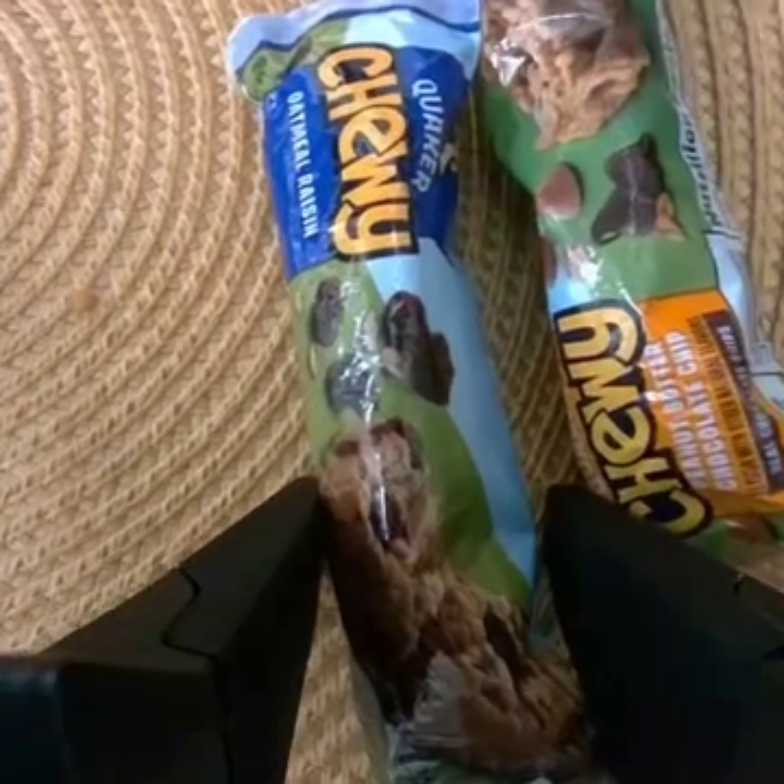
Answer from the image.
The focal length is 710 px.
Prompt: Determine whether the brown-orange label at (663, 393) is within 3 inches of the end-effector fingertips.
Response: Yes.

Prompt: Which way should you move, and how far in each direction, so you point directly at the blue label at (430, 192) (inches)?
Response: 0.1 inches to the left and 1.9 inches up.

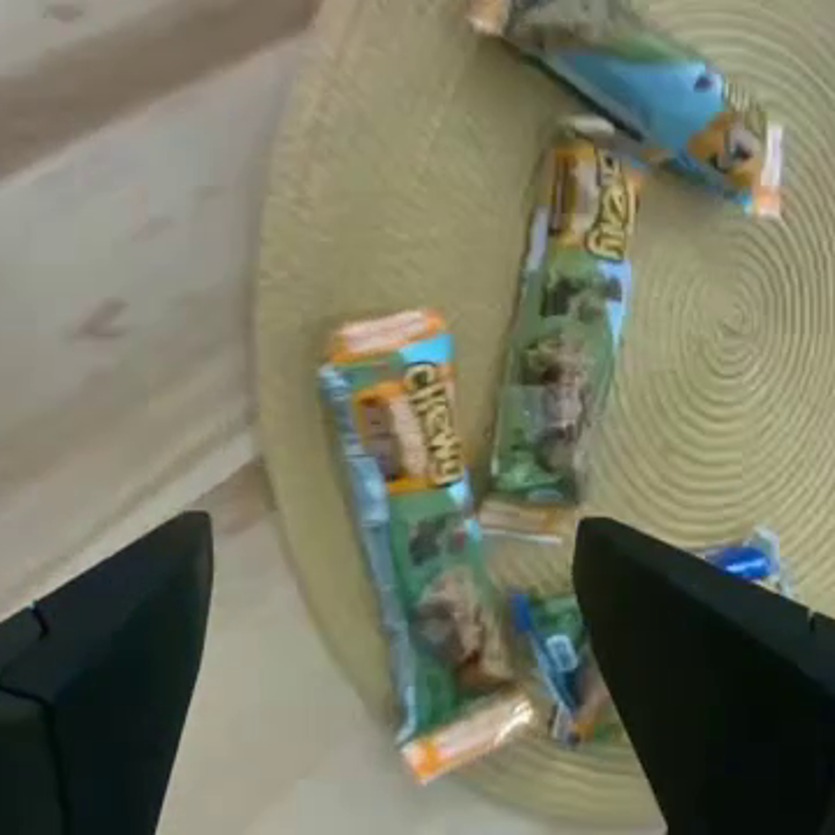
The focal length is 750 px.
Prompt: Determine whether the green-wrapped granola bar at (418, 548) is within 2 inches of the end-effector fingertips.
Response: No.

